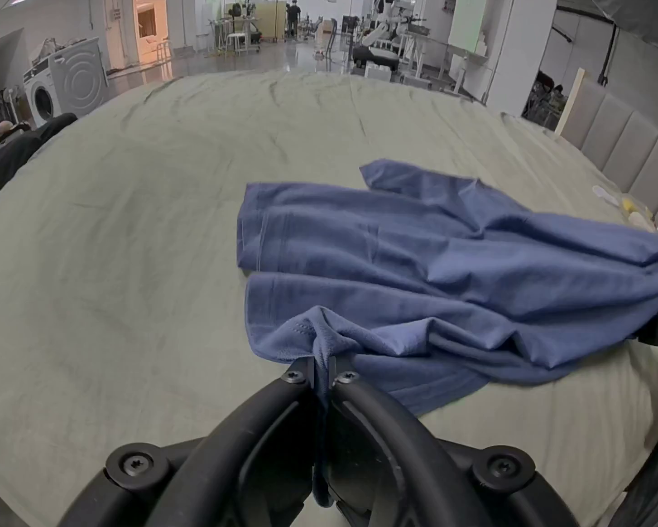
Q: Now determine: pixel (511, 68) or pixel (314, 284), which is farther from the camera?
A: pixel (511, 68)
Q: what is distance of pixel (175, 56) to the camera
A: 404.6 centimeters
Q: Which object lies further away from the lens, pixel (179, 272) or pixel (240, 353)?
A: pixel (179, 272)
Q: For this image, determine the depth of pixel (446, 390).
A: 15.5 centimeters
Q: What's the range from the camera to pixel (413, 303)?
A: 17.9 centimeters
